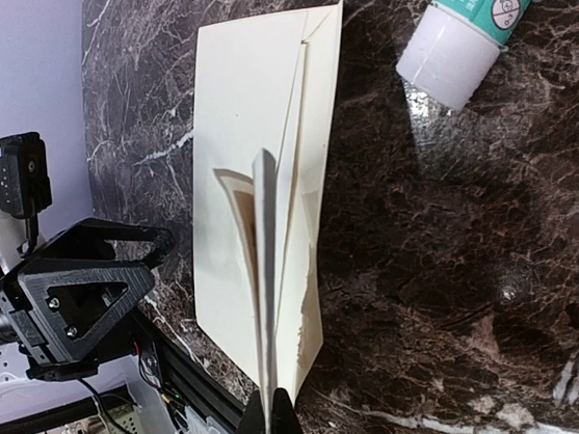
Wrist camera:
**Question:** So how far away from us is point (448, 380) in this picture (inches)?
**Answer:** 4.6

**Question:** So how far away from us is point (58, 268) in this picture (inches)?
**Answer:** 6.8

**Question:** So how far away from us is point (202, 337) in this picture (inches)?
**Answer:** 10.9

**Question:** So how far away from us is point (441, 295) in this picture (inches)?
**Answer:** 4.6

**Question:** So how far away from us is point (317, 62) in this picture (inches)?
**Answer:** 5.3

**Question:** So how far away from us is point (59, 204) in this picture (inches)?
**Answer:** 20.4

